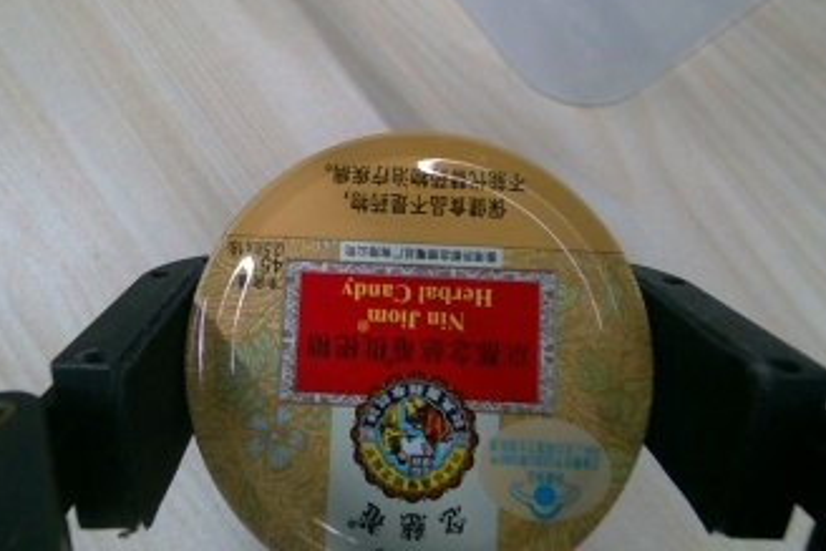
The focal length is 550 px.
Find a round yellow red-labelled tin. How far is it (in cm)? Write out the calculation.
Location: (421, 356)
Endpoints: (190, 342), (648, 342)
Span in pixels = 648 - 190 = 458 px
Real span ≈ 5.9 cm
Depth = focal length · real span / span in pixels = 550 · 5.9 / 458 = 7.1 cm
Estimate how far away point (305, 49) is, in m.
0.179
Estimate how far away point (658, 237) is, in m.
0.171
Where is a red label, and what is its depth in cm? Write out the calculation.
Location: (386, 325)
Endpoints: (298, 331), (540, 342)
Span in pixels = √((540 - 298)² + (342 - 331)²) = 242 px
Real span ≈ 3.1 cm
Depth = focal length · real span / span in pixels = 550 · 3.1 / 242 = 7.0 cm
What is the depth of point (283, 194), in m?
0.072
